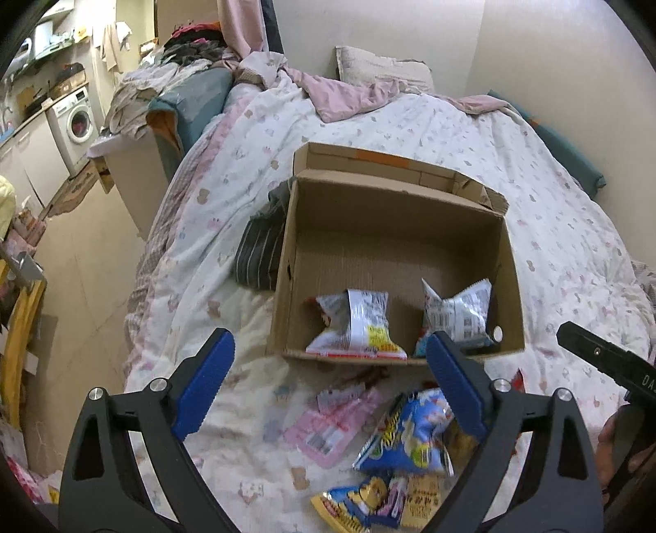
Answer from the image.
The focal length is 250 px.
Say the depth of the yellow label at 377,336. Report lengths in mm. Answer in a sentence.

From the lens, the yellow label at 377,336 is about 238 mm away.

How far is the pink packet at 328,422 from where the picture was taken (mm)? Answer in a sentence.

Along the camera's viewing axis, the pink packet at 328,422 is 230 mm out.

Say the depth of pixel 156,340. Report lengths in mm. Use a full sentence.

The distance from the camera to pixel 156,340 comes out to 275 mm.

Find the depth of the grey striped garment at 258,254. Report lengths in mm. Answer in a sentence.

The grey striped garment at 258,254 has a depth from the camera of 322 mm.

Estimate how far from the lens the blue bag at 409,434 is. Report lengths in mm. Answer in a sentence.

The depth at the blue bag at 409,434 is 170 mm.

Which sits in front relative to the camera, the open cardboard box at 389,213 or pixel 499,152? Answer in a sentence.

In the depth comparison of the open cardboard box at 389,213 and pixel 499,152, the closer one is the open cardboard box at 389,213.

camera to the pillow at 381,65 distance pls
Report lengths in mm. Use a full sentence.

The distance from the camera to the pillow at 381,65 comes out to 1131 mm.

